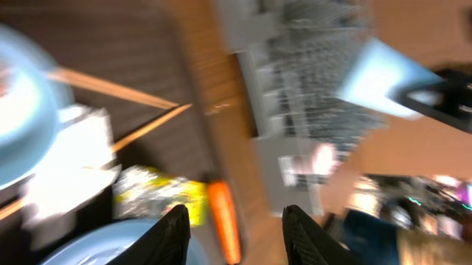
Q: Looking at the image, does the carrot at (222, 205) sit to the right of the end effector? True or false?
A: False
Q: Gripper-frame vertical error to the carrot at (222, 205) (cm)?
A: 16.9 cm down.
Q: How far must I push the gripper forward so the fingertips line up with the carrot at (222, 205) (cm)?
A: 18.8 cm.
